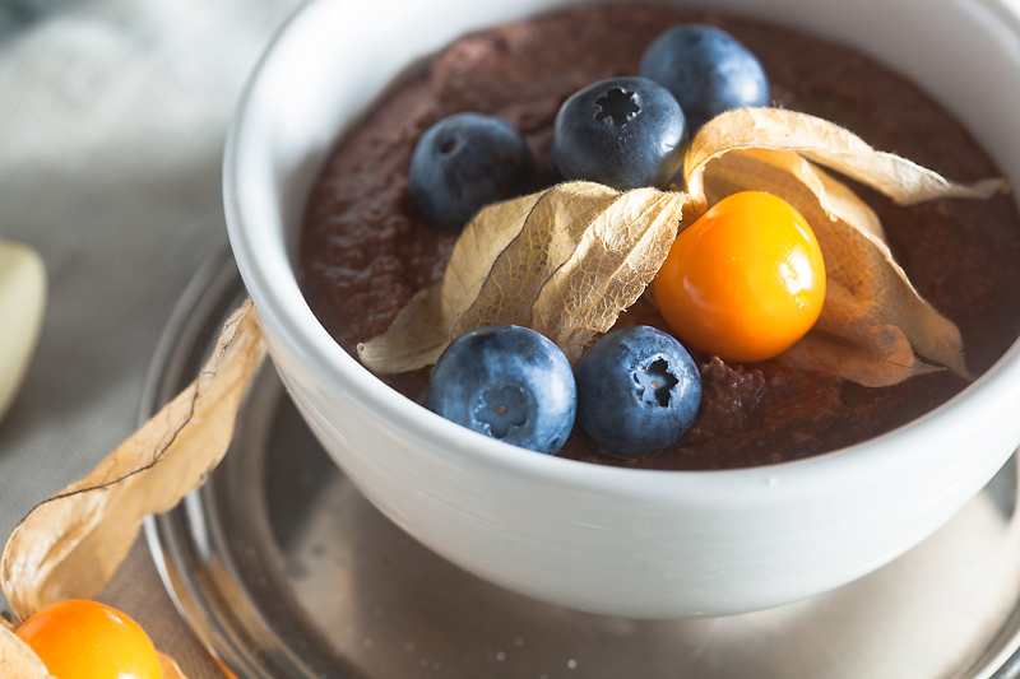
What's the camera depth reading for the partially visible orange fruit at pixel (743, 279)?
Roughly 0.150 m.

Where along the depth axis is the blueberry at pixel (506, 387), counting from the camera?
Roughly 0.141 m.

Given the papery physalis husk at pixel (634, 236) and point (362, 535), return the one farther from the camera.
Point (362, 535).

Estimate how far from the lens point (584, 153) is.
Roughly 0.159 m.

